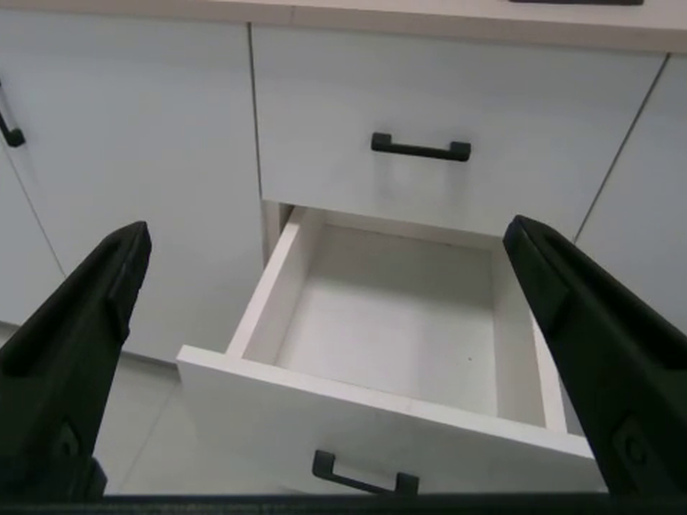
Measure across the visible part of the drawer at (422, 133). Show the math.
Actual size ≈ 37.0 cm
Opposite edges: (258, 121), (618, 148)
Size in pixels = sqrt((618 - 258)^2 + (148 - 121)^2) = 361 px
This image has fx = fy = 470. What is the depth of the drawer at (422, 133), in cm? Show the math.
Depth = focal length * actual size / size in pixels = 470 * 37.0 / 361 = 48.2 cm
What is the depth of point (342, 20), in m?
0.429
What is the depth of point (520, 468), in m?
0.393
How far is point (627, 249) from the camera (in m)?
0.523
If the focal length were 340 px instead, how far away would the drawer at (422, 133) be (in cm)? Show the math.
Depth = focal length * actual size / size in pixels = 340 * 37.0 / 361 = 34.8 cm
